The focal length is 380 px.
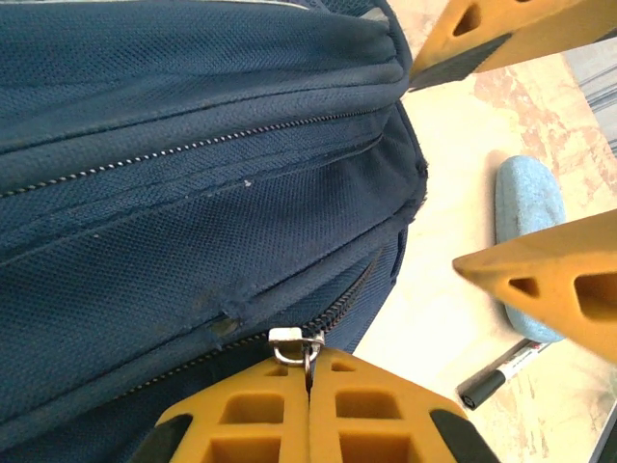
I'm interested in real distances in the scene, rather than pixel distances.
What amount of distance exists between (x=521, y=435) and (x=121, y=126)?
13.13 inches

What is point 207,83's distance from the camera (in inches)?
3.43

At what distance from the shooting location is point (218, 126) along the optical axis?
0.08 meters

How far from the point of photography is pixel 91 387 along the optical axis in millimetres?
67

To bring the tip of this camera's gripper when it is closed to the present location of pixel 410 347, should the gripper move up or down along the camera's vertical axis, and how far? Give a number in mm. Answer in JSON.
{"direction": "down", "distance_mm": 44}

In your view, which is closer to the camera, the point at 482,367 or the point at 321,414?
the point at 321,414

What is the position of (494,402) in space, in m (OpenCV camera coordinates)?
(0.139, 0.127, 0.272)

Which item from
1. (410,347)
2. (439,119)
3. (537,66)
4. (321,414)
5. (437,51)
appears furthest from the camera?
(537,66)

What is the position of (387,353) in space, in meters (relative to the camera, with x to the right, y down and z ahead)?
(0.052, 0.079, 0.237)

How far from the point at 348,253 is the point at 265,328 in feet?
0.09

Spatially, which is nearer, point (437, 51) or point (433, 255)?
point (437, 51)

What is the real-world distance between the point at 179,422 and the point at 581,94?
2.005ft

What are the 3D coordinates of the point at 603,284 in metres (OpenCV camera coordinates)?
(0.067, 0.012, 0.083)

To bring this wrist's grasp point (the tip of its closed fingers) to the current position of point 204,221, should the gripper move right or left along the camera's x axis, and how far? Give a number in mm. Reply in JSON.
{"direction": "left", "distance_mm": 22}

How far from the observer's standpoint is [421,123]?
12.24 inches

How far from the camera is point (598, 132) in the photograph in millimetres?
485

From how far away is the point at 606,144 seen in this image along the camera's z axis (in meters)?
0.49

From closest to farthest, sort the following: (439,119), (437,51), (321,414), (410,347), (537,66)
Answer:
(321,414) < (437,51) < (410,347) < (439,119) < (537,66)

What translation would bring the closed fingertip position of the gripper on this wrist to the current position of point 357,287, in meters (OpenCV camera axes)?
(0.013, -0.019, 0.006)

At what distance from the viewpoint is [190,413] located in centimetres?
6.4

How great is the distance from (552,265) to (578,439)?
1.093 ft

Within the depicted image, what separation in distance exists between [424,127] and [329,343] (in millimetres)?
259

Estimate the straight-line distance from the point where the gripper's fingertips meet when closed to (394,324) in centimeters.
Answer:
16.5

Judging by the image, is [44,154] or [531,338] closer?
[44,154]

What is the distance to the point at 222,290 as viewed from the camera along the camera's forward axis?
7.9 cm

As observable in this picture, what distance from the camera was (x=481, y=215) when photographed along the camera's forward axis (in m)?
0.32

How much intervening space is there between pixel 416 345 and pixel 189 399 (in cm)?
21.1
